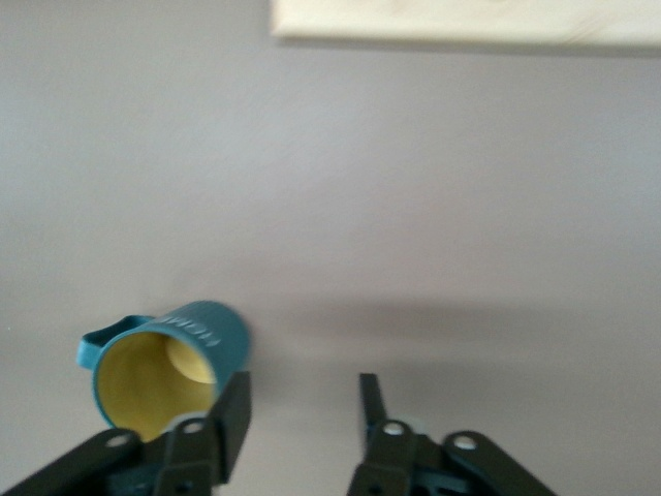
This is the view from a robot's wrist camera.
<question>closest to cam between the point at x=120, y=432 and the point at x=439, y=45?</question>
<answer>point at x=120, y=432</answer>
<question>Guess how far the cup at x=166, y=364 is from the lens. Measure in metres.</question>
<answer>0.330</answer>
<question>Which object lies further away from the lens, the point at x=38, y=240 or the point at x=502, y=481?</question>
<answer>point at x=38, y=240</answer>
